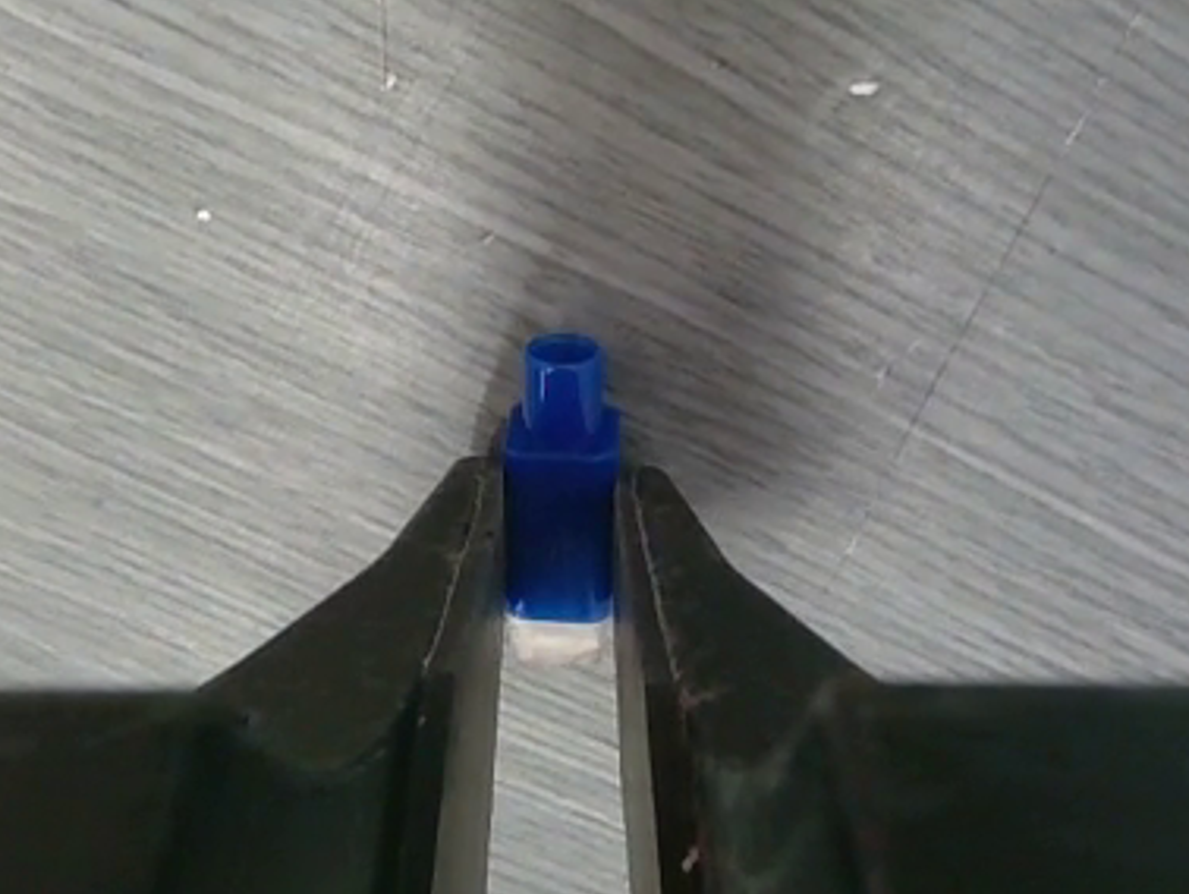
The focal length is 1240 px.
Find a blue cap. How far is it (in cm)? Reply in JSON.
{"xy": [564, 439], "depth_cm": 13.8}
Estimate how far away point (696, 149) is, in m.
0.133
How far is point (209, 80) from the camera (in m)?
0.133
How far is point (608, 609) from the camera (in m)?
0.139
